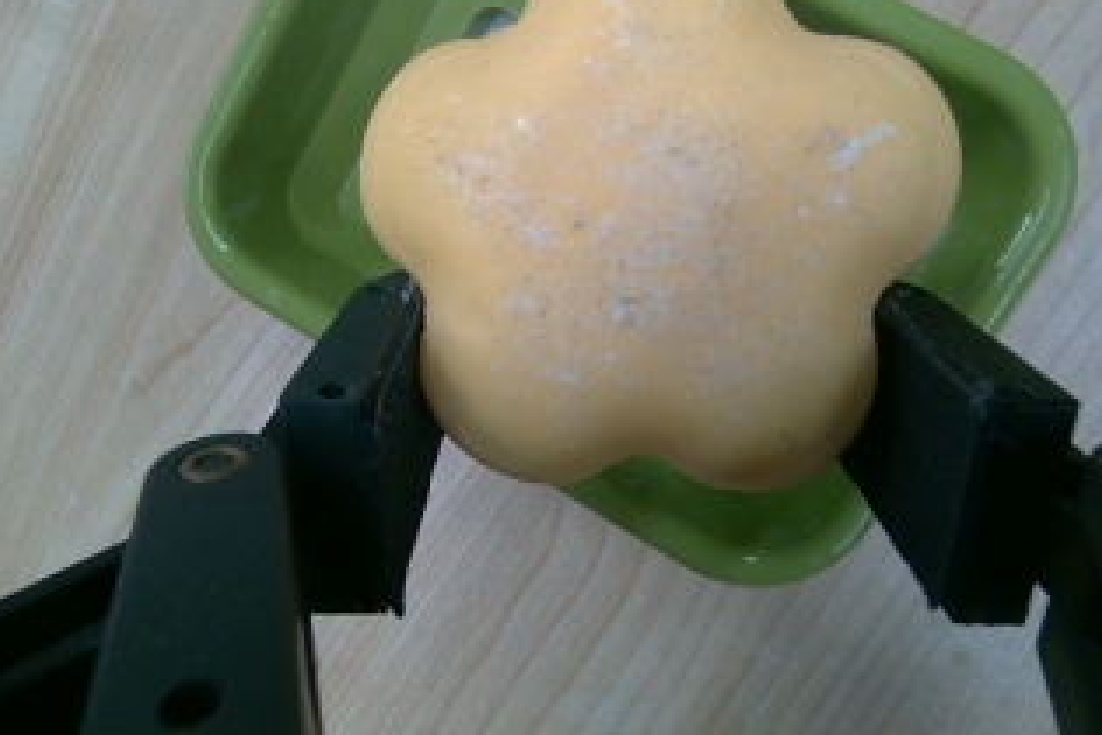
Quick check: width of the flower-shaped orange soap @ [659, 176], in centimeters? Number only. 5.4
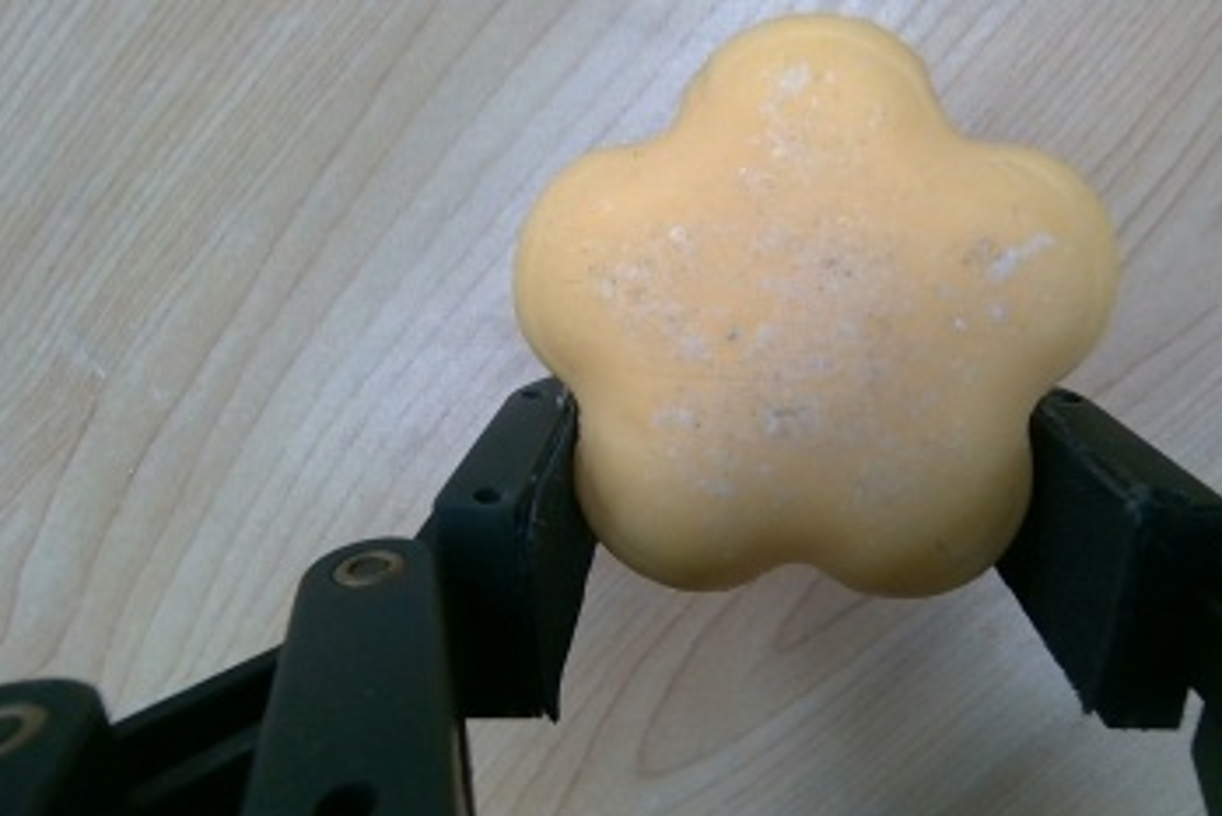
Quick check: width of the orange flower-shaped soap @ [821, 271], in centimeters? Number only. 5.3
